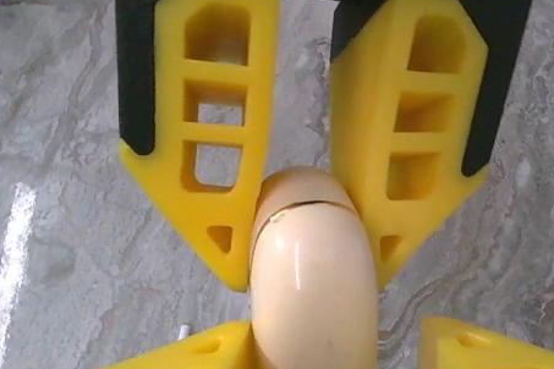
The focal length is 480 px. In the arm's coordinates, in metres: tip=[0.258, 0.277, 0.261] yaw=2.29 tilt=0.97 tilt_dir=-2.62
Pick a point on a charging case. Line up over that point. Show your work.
Charging case: pixel (310, 284)
Going straight down, the gripper lands at: (341, 343)
Offset right in the image ≈ -0.011 m
Offset up in the image ≈ 0.007 m
Image right, in the arm's axes = (cos(yaw), sin(yaw)) = (cos(2.29), sin(2.29)) = (-0.659, 0.752)
Image up, in the arm's axes = (-sin(yaw), cos(yaw)) = (-0.752, -0.659)
Move = offset right × image right + offset up × image up = -0.011 × (-0.659, 0.752) + 0.007 × (-0.752, -0.659) = (0.002, -0.013) m
Target = tip + move = (0.258, 0.277) + (0.002, -0.013) = (0.260, 0.264) m
Length of the move = √(0.002² + (-0.013)²) = 0.013 m
Lined up before moving (within 0.02 m)? 0.013 < 0.02, so yes
